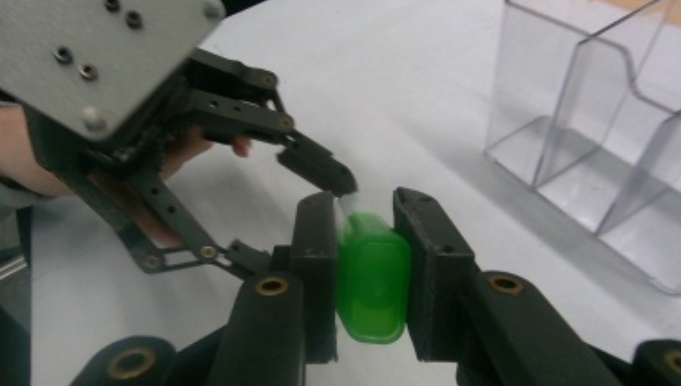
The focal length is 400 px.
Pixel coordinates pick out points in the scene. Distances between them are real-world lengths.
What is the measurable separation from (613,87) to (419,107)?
152 millimetres

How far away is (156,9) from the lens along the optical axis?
126mm

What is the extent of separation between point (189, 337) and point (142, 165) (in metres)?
0.103

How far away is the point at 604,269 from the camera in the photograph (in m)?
0.199

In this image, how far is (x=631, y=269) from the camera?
19.7cm

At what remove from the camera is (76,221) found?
0.929ft

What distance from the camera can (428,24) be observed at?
374 millimetres

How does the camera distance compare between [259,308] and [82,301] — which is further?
[82,301]

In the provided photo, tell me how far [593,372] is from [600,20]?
21.1 centimetres

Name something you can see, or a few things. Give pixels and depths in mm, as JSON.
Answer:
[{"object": "organizer", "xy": [614, 138], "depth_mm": 171}, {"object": "highlighter", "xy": [372, 278], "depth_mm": 86}]

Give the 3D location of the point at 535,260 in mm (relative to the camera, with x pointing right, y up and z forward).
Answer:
(102, -35, 208)

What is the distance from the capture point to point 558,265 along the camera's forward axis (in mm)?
204

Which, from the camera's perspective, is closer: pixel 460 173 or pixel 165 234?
pixel 165 234

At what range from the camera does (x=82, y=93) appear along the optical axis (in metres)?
0.120

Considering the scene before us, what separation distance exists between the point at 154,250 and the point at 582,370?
5.95 inches

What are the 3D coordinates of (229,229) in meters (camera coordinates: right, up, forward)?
(-0.073, -0.024, 0.257)

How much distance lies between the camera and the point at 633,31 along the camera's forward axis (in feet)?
0.600

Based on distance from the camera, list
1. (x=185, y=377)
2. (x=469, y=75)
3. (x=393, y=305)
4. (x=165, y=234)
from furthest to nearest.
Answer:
(x=469, y=75) > (x=165, y=234) > (x=393, y=305) > (x=185, y=377)
